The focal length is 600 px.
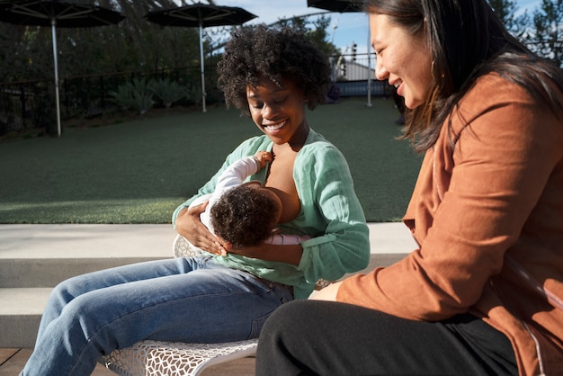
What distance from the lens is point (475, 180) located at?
1165 mm

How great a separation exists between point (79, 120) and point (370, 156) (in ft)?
26.7

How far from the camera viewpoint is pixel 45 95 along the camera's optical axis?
11.8m

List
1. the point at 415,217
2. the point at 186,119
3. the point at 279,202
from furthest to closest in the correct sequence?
1. the point at 186,119
2. the point at 279,202
3. the point at 415,217

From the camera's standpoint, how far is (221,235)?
186 cm

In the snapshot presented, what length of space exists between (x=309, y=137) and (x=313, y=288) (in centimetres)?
56

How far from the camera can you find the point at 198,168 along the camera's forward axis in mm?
6867

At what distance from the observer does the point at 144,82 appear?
45.2 feet

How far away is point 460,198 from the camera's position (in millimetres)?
1181

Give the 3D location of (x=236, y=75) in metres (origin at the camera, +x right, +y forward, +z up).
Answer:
(-0.17, 2.31, 0.43)

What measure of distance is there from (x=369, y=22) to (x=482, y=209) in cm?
58

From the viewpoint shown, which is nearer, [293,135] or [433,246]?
[433,246]

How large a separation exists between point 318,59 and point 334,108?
11.5 meters

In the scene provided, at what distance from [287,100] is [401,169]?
13.9ft

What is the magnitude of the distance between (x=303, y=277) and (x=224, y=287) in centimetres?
29

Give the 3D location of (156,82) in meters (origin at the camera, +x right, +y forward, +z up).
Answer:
(-2.93, 14.20, 2.49)

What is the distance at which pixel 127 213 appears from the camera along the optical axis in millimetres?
4586

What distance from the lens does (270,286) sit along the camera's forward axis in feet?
6.82

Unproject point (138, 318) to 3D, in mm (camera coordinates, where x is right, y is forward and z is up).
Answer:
(-439, 1847, -400)

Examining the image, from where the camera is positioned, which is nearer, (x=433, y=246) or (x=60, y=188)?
(x=433, y=246)

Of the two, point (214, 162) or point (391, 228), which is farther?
point (214, 162)

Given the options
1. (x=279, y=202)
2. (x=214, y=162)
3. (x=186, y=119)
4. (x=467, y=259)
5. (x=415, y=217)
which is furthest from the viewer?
(x=186, y=119)

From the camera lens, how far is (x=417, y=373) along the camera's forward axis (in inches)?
49.8
